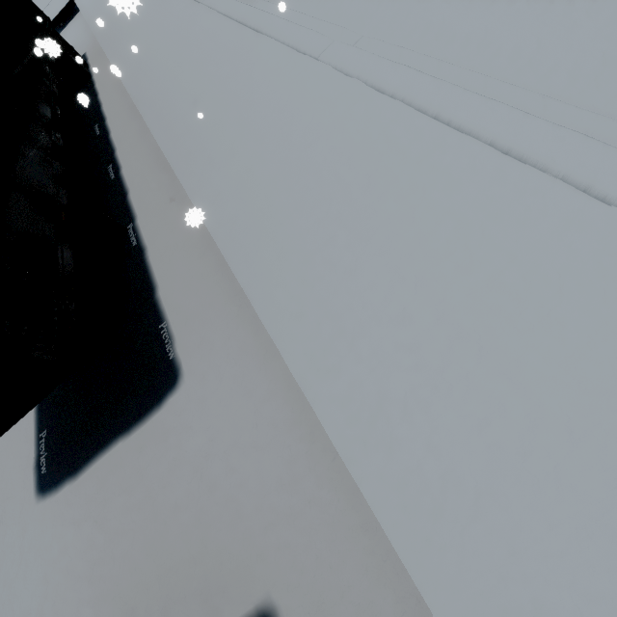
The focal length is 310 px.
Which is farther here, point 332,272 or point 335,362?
point 332,272

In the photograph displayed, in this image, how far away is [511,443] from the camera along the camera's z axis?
6.01ft

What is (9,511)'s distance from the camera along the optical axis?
4336 mm

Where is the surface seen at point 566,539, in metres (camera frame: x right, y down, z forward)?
(1.34, 1.20, 1.60)

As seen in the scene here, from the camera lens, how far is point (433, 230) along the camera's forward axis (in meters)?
2.53

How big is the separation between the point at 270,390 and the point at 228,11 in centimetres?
726

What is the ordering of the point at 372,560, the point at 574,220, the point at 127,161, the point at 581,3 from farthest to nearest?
the point at 127,161 > the point at 581,3 > the point at 372,560 > the point at 574,220

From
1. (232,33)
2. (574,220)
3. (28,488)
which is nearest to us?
(574,220)

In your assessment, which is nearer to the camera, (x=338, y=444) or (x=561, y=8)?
(x=338, y=444)

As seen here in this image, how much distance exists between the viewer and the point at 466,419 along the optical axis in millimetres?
1970

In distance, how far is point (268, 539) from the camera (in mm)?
2684

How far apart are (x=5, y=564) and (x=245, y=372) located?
422cm

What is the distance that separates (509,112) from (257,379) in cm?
334

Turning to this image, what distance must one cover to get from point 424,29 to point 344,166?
2331 mm

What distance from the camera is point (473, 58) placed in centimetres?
333

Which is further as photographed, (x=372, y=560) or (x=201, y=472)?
(x=201, y=472)

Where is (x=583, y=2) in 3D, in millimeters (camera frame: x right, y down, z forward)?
(2657, -2955, 2979)

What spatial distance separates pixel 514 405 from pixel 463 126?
2.35 meters

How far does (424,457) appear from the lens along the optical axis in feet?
6.56

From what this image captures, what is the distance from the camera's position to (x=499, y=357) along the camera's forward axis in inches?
79.5

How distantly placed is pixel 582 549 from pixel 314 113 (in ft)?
14.4

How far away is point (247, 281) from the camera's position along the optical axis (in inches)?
127

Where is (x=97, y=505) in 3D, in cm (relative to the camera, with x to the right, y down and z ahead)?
(-249, 233, 365)
